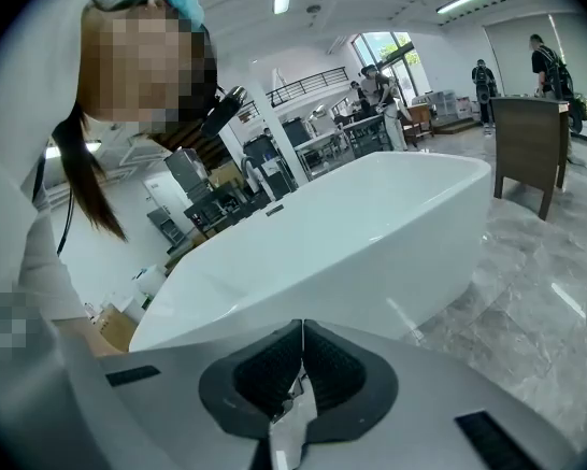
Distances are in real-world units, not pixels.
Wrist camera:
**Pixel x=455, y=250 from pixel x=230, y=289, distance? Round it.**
121 cm

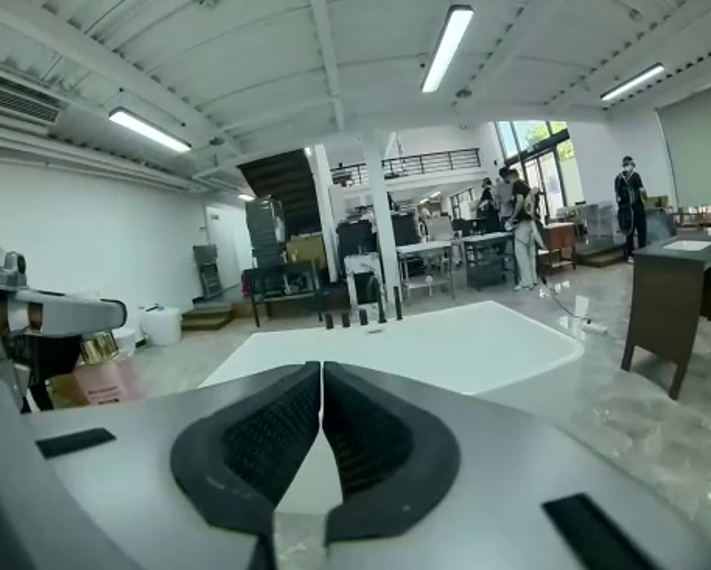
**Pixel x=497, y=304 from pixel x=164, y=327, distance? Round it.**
371 cm

